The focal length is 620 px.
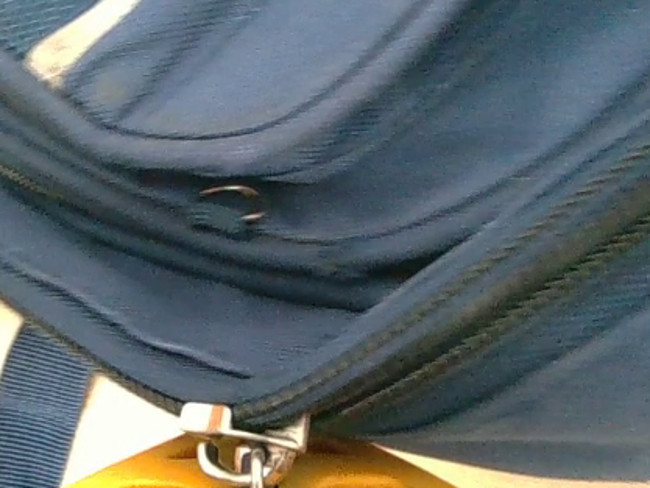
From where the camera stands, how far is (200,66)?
99 millimetres

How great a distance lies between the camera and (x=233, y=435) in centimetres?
7.3

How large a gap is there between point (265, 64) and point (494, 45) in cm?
3.4

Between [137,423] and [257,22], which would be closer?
[257,22]

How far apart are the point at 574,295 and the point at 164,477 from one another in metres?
0.054

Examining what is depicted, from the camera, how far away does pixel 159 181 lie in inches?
4.02

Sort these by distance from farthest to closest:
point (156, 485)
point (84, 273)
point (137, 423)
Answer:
point (137, 423), point (84, 273), point (156, 485)

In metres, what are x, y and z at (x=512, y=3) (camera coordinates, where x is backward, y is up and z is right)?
(-0.090, 0.034, 0.027)

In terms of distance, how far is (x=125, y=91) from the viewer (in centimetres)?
10.0

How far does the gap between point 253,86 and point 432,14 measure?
0.092 ft

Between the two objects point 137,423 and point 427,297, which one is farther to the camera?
point 137,423

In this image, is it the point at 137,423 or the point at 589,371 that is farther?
the point at 137,423

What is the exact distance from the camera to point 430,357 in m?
0.075

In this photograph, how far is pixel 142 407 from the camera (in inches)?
6.50

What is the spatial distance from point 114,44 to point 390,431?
7.6cm

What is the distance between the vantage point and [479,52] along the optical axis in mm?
92

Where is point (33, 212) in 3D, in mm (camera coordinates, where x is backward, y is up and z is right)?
(-111, 6, -55)

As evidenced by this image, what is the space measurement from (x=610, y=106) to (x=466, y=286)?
3.7cm

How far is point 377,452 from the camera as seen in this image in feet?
0.264

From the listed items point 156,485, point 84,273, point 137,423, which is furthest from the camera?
point 137,423

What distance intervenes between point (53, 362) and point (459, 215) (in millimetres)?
130

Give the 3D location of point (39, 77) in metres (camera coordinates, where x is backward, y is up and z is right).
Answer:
(-0.103, 0.030, -0.050)

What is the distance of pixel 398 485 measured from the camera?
2.88 inches
